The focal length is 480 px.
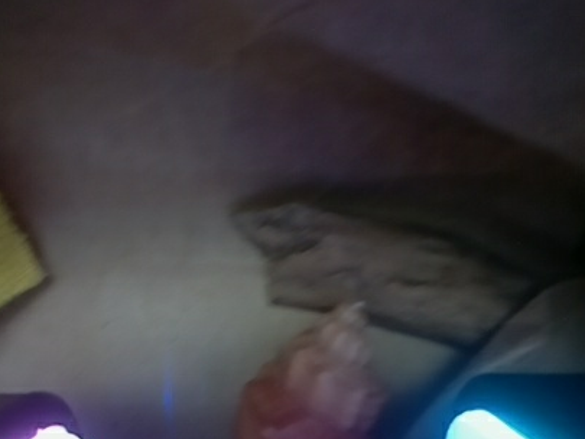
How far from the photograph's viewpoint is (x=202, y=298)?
10.3cm

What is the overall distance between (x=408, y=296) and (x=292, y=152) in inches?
1.46

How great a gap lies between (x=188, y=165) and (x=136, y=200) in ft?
0.046

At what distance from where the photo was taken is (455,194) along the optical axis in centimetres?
10.1

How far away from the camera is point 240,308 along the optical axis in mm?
103

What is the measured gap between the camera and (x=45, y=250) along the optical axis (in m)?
0.099

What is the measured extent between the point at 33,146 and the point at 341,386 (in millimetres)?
76

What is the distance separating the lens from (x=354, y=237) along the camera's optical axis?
0.099 meters

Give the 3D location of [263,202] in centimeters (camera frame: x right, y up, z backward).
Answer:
(-0.6, 0.4, -10.3)

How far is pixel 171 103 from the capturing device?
9.5 centimetres

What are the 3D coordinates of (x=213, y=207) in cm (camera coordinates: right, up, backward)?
(-1.7, 0.3, -10.4)

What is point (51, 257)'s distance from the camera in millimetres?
99

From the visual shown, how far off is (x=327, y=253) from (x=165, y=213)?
0.036 m

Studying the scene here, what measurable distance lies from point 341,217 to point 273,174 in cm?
1.7

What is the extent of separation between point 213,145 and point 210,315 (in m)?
0.036

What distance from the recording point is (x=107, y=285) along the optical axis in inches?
3.95

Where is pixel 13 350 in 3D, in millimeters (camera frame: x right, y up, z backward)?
(-60, -28, -95)

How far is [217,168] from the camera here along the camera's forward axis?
10.1 centimetres
